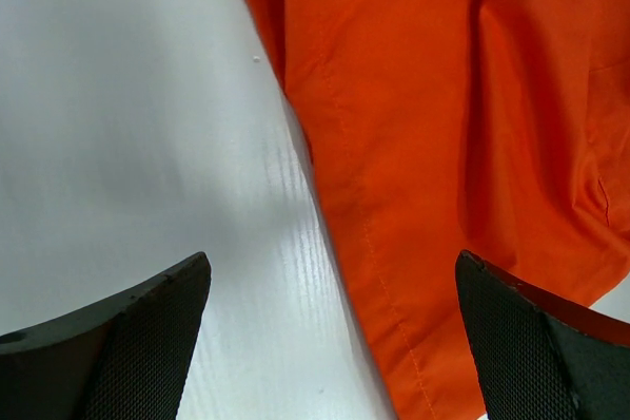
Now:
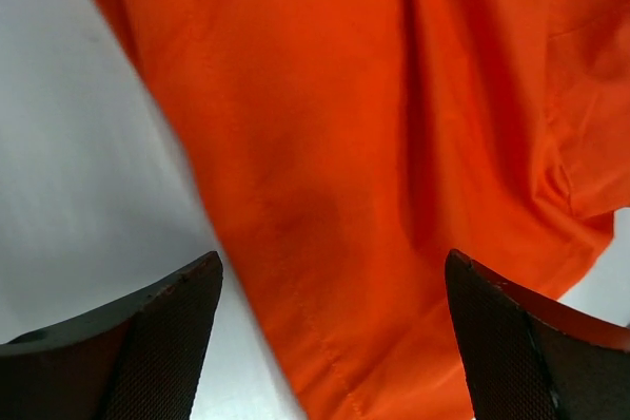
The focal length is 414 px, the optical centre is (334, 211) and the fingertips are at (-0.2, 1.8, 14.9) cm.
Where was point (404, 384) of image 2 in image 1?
[456, 349]
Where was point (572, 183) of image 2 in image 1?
[609, 197]
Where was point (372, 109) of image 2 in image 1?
[441, 121]
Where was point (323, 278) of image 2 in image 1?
[396, 253]
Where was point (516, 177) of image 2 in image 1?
[558, 187]
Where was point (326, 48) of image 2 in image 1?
[410, 72]
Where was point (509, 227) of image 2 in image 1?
[550, 231]
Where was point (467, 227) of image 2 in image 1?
[514, 226]
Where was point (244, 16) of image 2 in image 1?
[356, 47]
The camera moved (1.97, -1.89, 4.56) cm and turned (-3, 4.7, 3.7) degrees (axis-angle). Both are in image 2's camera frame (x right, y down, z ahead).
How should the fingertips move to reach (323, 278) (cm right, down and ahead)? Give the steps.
In image 1: (396, 253)
Lens distortion: small
With the camera's turn undone = (396, 253) rotated by (3, -4.7, -3.7) degrees = (363, 228)
Shift in y = 228 - 278 = -50 px
Pixels from centre = 228 - 211 = 17 px
Depth = (focal length · move down - pixels from centre · move ahead) / shift = (414 · (-1.89) - 17 · 4.56) / (-50) = (-782.46 - 77.52) / (-50) = -859.98 / (-50) = 17.2 cm
Right of the camera = (x - centre x) · depth / focal length = (323 - 334) · 17.2 / 414 = -0.5 cm
Down from the camera = (y - centre y) · depth / focal length = (278 - 211) · 17.2 / 414 = 2.8 cm
From the fingertips = (right, down, depth) - fingertips = (-0.5, 2.8, 17.2) - (-0.2, 1.8, 14.9) = (-0.3, 1.0, 2.3) cm
Would the fingertips close on that exact spot? no
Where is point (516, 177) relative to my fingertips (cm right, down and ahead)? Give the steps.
In image 1: (558, 187)
Lens distortion: small
With the camera's turn undone = (558, 187) rotated by (3, -4.7, -3.7) degrees = (514, 154)
Shift in y = 154 - 177 = -23 px
Pixels from centre = 154 - 211 = -57 px
Depth = (focal length · move down - pixels from centre · move ahead) / shift = (414 · (-1.89) - (-57) · 4.56) / (-23) = (-782.46 - (-259.92)) / (-23) = -522.54 / (-23) = 22.7 cm
Right of the camera = (x - centre x) · depth / focal length = (516 - 334) · 22.7 / 414 = 10.0 cm
Down from the camera = (y - centre y) · depth / focal length = (177 - 211) · 22.7 / 414 = -1.9 cm
From the fingertips = (right, down, depth) - fingertips = (10.0, -1.9, 22.7) - (-0.2, 1.8, 14.9) = (10.2, -3.7, 7.8) cm
Would the fingertips close on that exact spot? no
